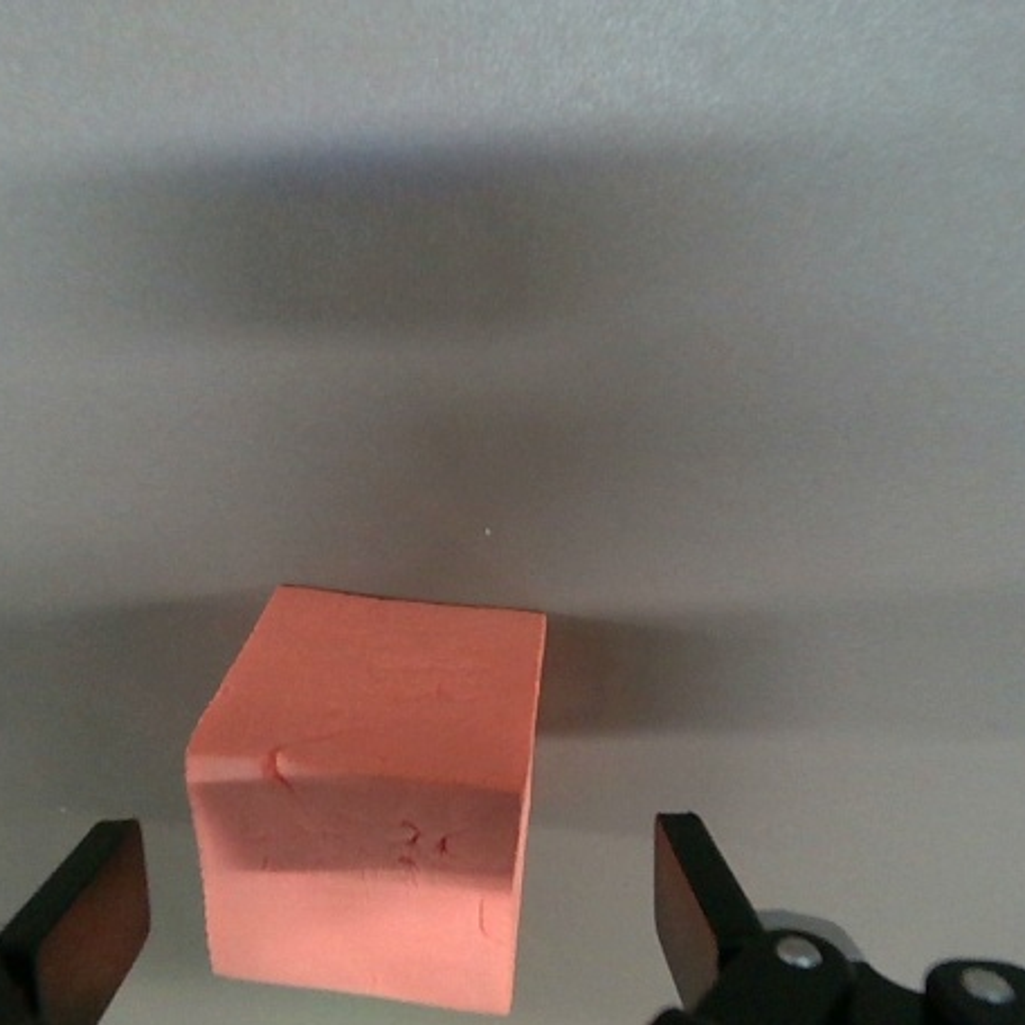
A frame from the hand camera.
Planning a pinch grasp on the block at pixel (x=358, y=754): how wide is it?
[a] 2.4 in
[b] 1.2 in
[a]
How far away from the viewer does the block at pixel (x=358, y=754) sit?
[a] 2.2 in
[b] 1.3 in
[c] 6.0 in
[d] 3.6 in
[c]
